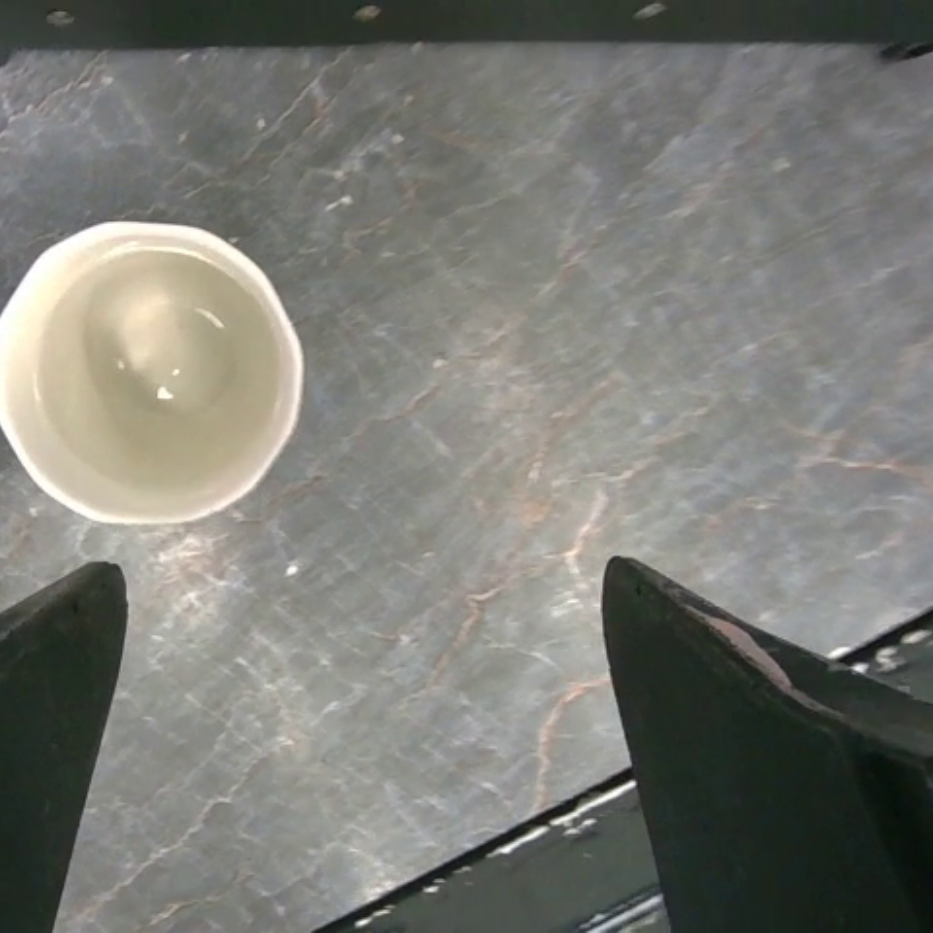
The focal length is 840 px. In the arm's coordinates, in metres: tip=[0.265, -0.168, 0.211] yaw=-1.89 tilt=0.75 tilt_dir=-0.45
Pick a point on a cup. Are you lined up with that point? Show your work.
Cup: pixel (137, 364)
Going straight down, the gripper lands at: (303, 448)
Offset right in the picture ~ -0.064 m
Offset up in the picture ~ 0.035 m
Picture right, in the arm's axes = (cos(yaw), sin(yaw)) = (cos(-1.89), sin(-1.89)) = (-0.314, -0.949)
Picture up, in the arm's axes = (-sin(yaw), cos(yaw)) = (0.949, -0.314)
Move = offset right * picture right + offset up * picture up = -0.064 * (-0.314, -0.949) + 0.035 * (0.949, -0.314) = (0.053, 0.050) m
Target = tip + move = (0.265, -0.168) + (0.053, 0.050) = (0.318, -0.118) m
Length of the move = sqrt(0.053**2 + 0.050**2) = 0.073 m
Lined up (within 0.02 m)? 0.073 >= 0.02, so no
